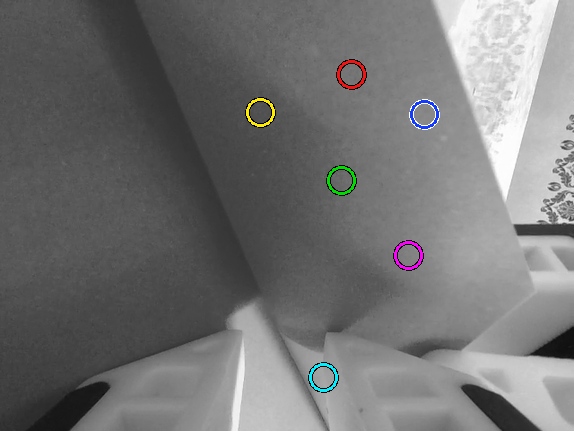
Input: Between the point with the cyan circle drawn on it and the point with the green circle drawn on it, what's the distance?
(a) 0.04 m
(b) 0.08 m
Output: b
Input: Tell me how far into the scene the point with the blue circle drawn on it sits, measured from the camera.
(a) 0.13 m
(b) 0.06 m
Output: b
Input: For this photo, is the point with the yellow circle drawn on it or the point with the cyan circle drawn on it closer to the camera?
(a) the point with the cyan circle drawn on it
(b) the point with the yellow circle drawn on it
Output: b
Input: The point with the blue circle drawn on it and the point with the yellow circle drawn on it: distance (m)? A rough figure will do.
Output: 0.03 m.
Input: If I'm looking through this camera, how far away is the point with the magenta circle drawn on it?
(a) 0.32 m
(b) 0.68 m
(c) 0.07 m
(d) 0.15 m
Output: c
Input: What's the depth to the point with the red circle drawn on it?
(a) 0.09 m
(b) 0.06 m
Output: b
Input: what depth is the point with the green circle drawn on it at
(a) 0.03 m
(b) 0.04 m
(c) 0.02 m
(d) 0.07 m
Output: d
